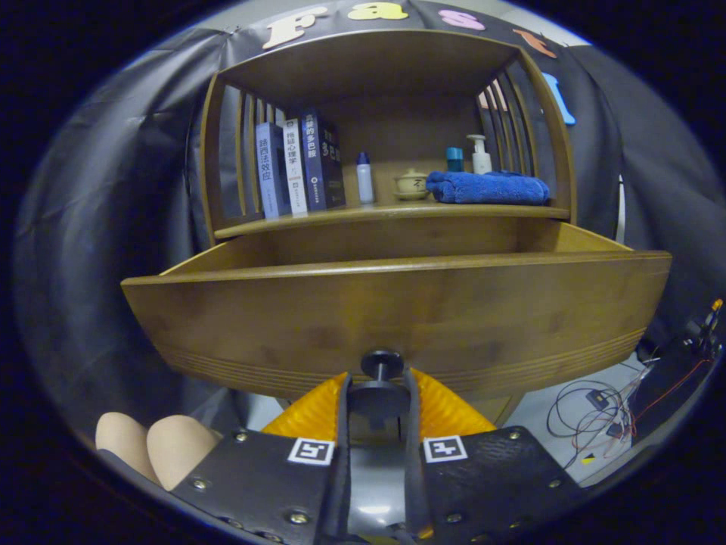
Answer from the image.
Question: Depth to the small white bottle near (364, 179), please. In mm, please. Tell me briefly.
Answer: 516 mm.

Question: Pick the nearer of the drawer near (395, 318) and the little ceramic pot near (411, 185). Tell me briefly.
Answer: The drawer, it seems.

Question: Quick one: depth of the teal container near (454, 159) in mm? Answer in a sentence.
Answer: The teal container near (454, 159) sits about 474 mm away.

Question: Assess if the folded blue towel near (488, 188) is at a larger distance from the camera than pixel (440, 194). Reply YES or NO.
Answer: NO.

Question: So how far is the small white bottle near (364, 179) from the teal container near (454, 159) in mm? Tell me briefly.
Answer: Straight line: 211 mm.

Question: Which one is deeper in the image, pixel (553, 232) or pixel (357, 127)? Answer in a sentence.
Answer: Pixel (357, 127) is the farther one.

